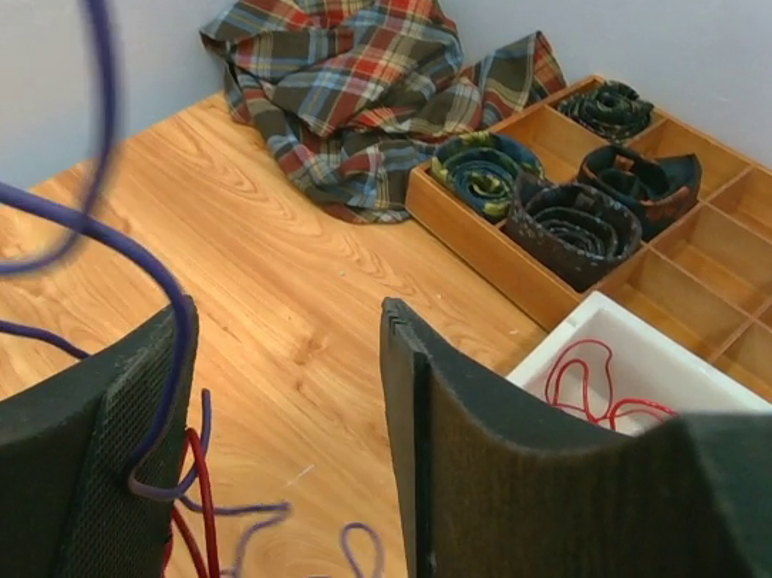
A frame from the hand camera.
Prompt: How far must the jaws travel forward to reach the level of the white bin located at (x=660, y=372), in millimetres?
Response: About 101 millimetres along the axis.

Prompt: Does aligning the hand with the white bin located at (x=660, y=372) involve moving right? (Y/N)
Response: Y

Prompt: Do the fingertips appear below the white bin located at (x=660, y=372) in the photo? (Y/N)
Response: N.

